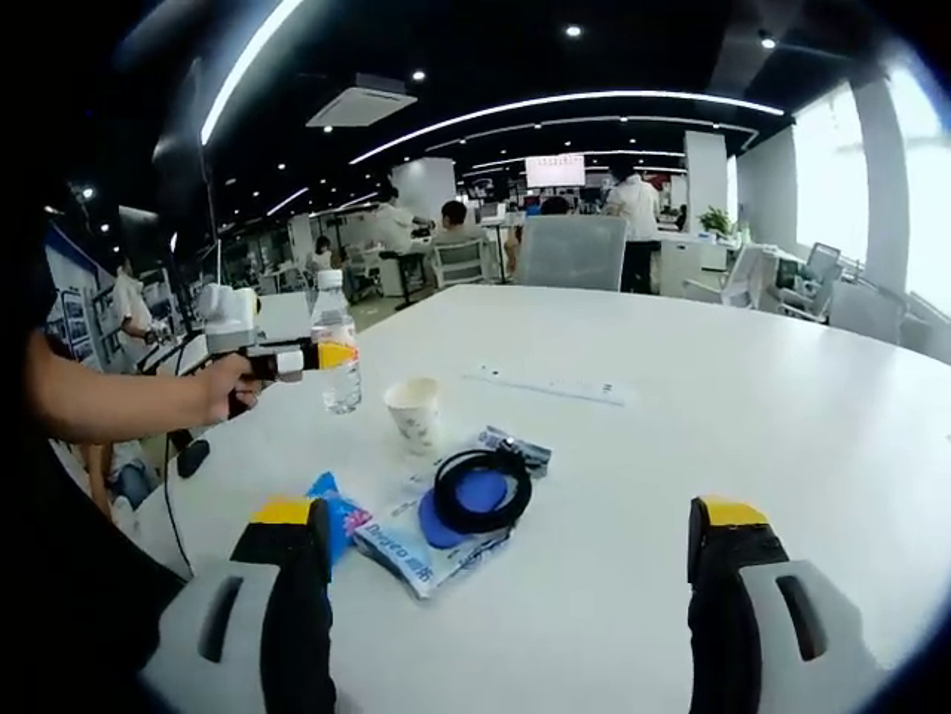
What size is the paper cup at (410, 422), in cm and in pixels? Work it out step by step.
True span: about 9.8 cm
Endpoints: (410, 378), (410, 451)
Span in the image = 451 - 378 = 73 px
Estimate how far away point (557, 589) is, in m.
0.224
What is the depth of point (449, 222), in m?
2.728
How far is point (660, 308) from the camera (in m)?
0.811
